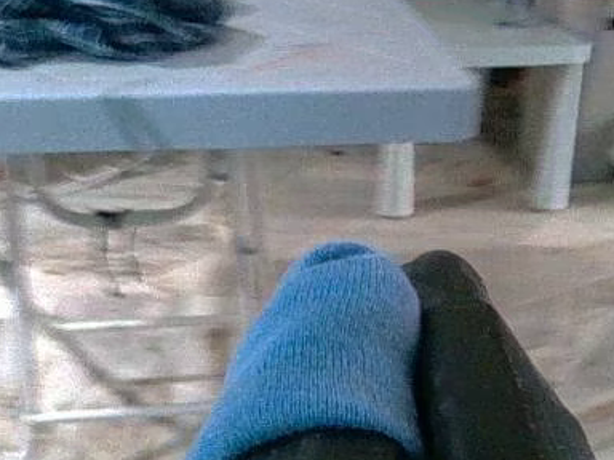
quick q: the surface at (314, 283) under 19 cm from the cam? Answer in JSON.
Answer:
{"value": true}
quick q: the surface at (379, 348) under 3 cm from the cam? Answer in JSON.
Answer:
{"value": false}
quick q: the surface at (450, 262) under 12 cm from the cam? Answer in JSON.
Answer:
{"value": true}
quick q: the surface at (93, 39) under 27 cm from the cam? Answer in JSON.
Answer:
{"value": false}
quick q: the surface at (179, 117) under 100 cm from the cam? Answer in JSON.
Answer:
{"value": true}
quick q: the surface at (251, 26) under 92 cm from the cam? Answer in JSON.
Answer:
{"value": true}
